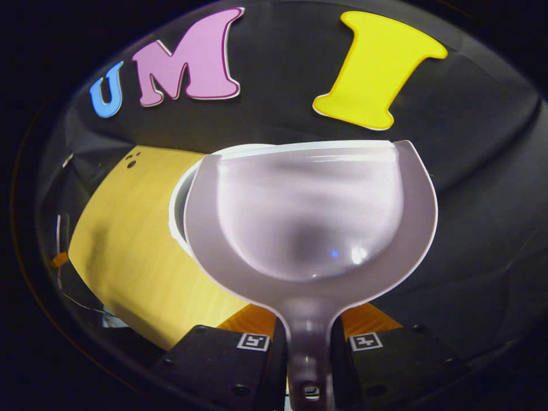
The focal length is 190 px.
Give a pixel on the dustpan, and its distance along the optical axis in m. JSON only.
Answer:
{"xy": [310, 220], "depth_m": 0.148}

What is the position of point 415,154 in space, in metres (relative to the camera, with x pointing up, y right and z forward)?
(0.052, 0.117, 0.114)

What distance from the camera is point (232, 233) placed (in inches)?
6.38

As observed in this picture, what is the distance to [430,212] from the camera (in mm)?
98

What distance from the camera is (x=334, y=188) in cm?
14.7

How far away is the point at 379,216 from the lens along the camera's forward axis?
0.134 m

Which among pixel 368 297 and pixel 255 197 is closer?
pixel 368 297

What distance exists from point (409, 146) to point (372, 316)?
15.7 centimetres

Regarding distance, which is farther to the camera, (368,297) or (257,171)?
(257,171)

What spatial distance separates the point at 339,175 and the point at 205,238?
0.423 ft

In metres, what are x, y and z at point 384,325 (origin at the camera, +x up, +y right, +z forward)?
(-0.076, 0.056, 0.065)

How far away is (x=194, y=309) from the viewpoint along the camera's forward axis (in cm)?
37.9

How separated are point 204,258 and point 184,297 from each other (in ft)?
1.328

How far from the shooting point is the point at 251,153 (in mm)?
168

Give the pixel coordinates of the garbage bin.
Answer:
[184,189]

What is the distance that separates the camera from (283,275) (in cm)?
13.9

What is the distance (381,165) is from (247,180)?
123 millimetres

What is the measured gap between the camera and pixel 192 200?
0.501 ft
